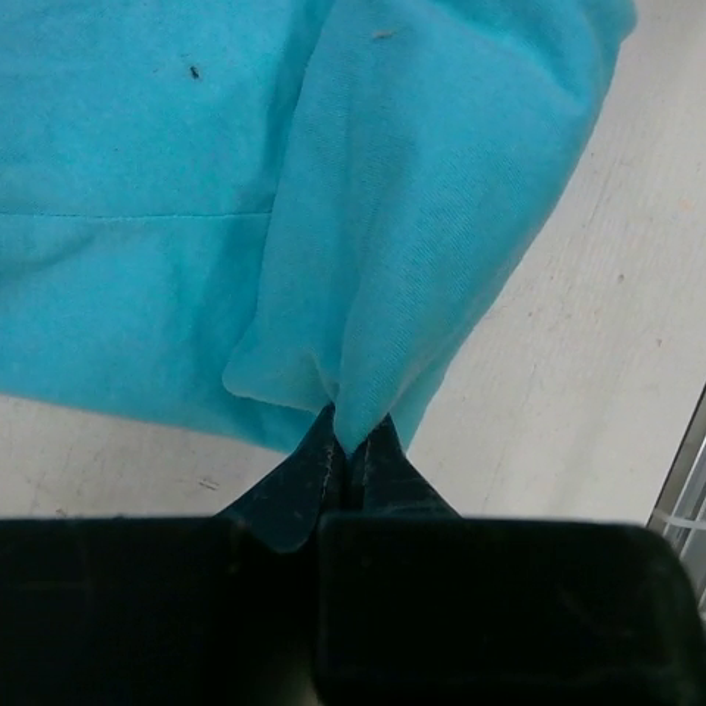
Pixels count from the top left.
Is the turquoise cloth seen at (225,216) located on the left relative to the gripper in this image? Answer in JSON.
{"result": true}
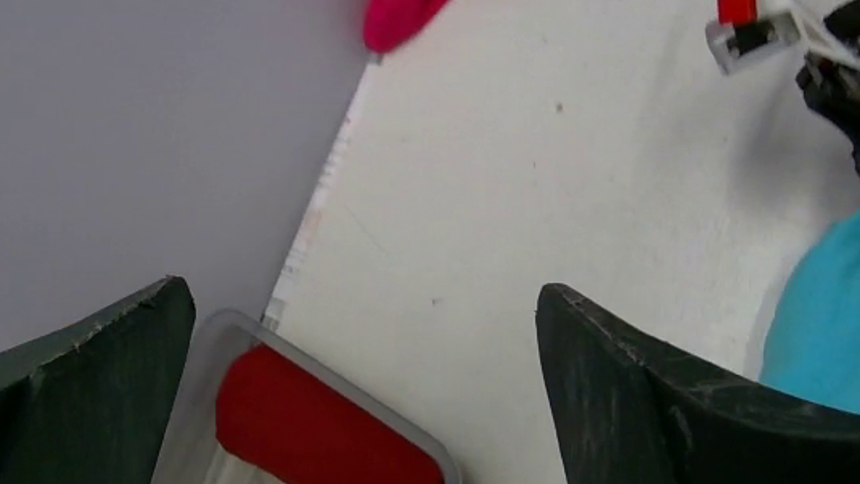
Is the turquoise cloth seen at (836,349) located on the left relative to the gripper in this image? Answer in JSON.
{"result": false}
